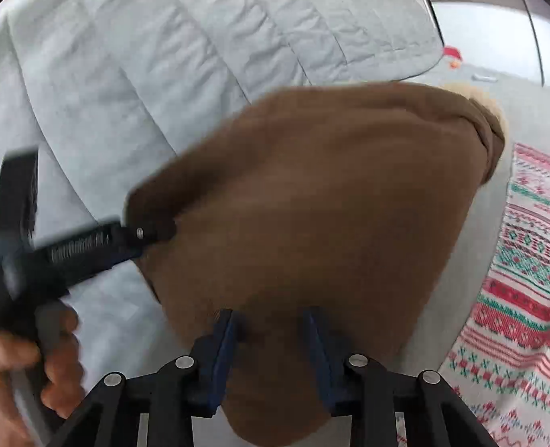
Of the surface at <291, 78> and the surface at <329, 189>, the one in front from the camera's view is the surface at <329, 189>.
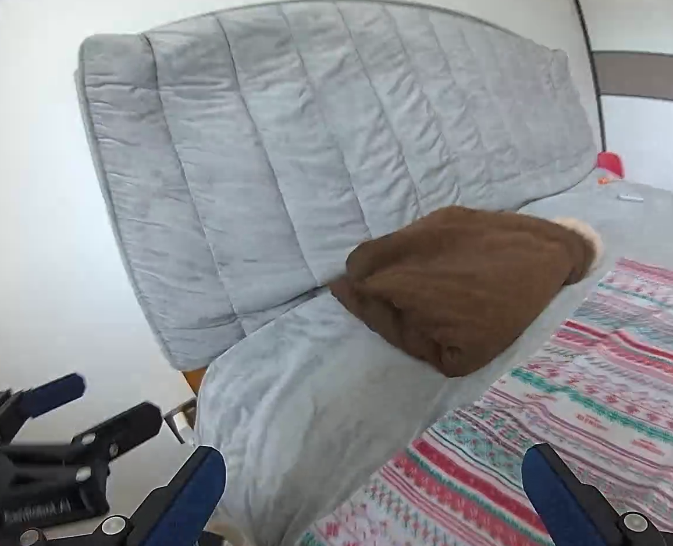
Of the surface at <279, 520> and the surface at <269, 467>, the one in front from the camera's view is the surface at <279, 520>.
